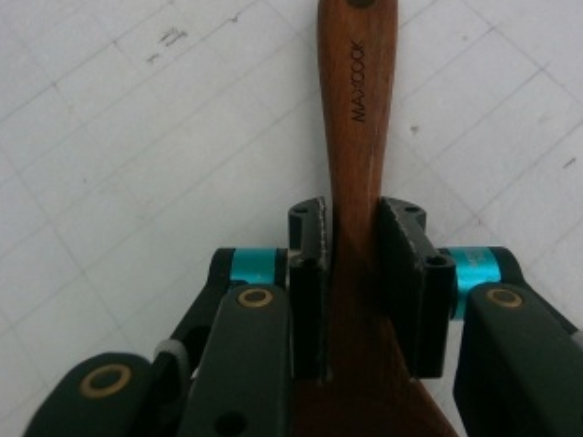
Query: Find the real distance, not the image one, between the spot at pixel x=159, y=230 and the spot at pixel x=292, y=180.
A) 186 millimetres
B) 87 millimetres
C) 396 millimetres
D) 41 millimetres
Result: D) 41 millimetres
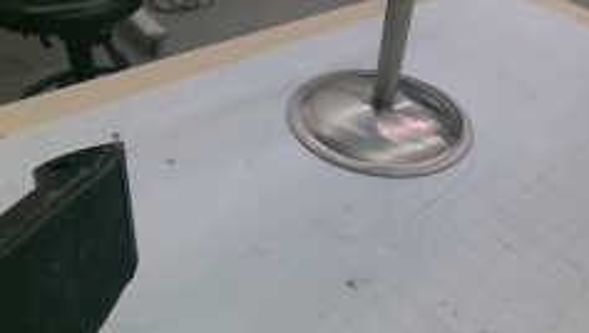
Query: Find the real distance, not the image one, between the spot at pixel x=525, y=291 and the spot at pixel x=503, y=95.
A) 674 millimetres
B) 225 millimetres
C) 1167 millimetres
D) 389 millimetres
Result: B) 225 millimetres
